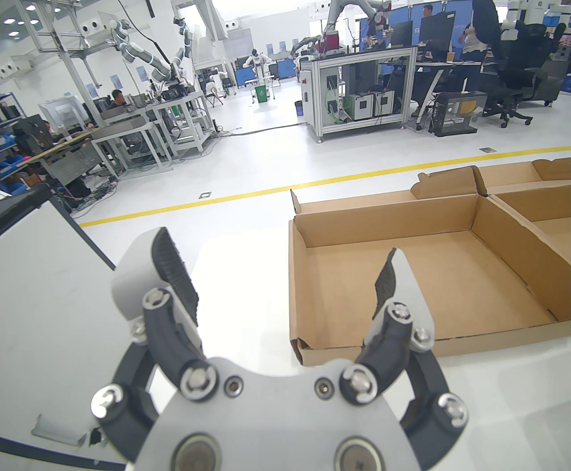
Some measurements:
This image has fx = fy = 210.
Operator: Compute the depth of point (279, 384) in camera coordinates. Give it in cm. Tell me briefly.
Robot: Point (279, 384) appears at a camera distance of 5.8 centimeters.
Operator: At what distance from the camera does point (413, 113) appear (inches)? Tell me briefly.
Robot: In camera coordinates, point (413, 113) has a depth of 113.0 inches.
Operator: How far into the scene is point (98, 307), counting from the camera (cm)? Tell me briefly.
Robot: In this image, the depth of point (98, 307) is roughly 46.0 centimeters.
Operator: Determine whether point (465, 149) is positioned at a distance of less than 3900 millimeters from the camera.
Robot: yes
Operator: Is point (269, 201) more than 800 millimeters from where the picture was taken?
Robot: yes
